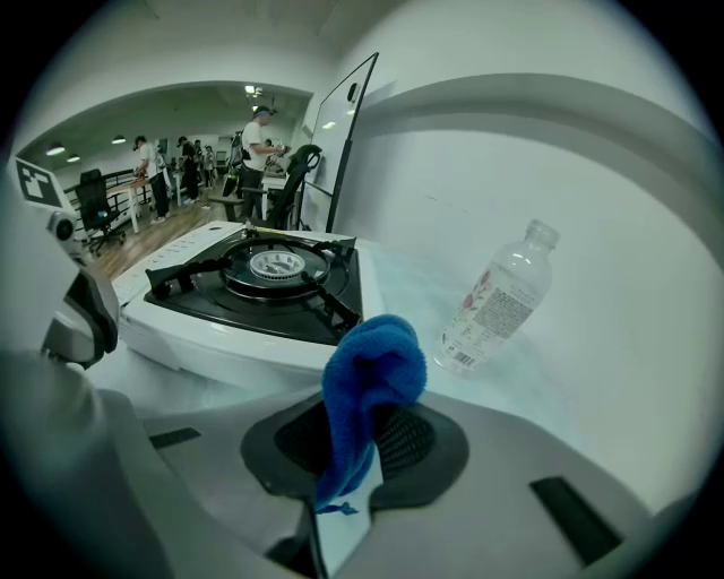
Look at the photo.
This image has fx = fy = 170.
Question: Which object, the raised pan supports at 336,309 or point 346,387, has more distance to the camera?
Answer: That's the raised pan supports at 336,309.

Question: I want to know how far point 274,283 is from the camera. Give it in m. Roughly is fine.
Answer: Approximately 0.16m.

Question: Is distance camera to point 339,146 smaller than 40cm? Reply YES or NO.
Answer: NO

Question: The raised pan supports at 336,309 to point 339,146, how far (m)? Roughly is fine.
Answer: I get 1.06m.

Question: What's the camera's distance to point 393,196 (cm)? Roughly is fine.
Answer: Approximately 90cm.

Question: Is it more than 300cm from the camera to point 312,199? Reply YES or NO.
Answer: NO

